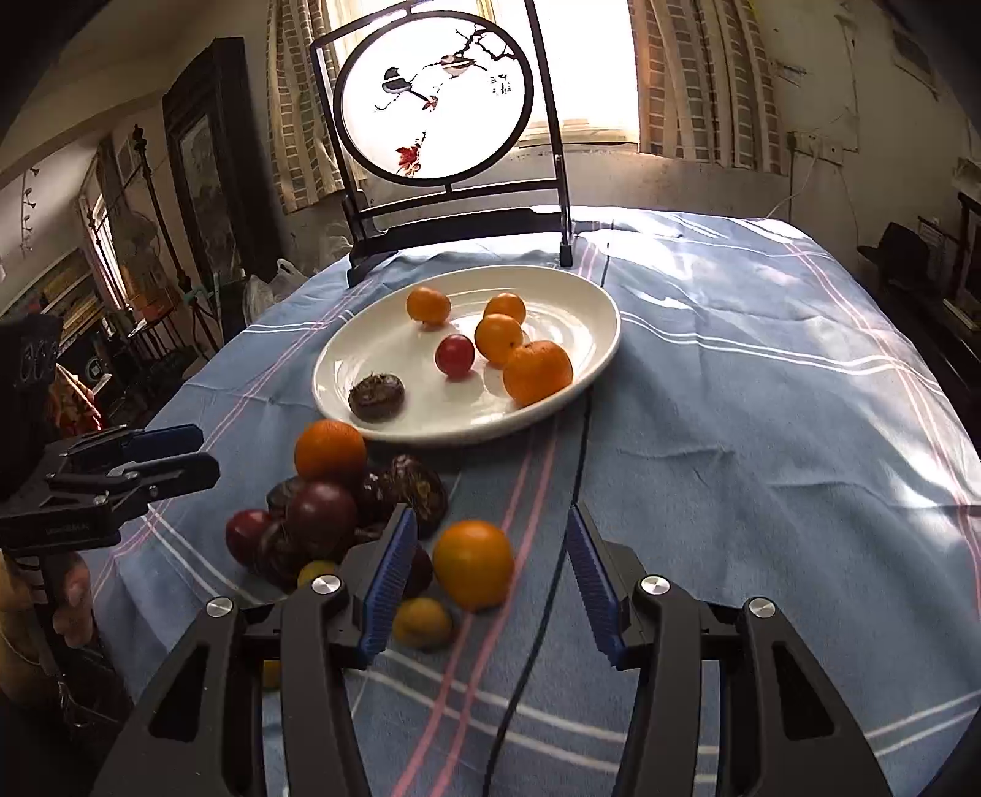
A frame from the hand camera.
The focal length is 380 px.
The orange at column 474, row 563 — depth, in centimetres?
15.0 centimetres

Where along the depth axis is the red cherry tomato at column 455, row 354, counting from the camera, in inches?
11.3 inches

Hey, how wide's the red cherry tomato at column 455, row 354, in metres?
0.034 metres

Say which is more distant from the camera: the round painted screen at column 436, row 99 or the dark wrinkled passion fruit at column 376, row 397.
the round painted screen

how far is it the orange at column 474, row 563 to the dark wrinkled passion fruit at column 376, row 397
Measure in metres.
0.153 metres

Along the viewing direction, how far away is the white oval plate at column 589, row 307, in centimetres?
31.1 centimetres

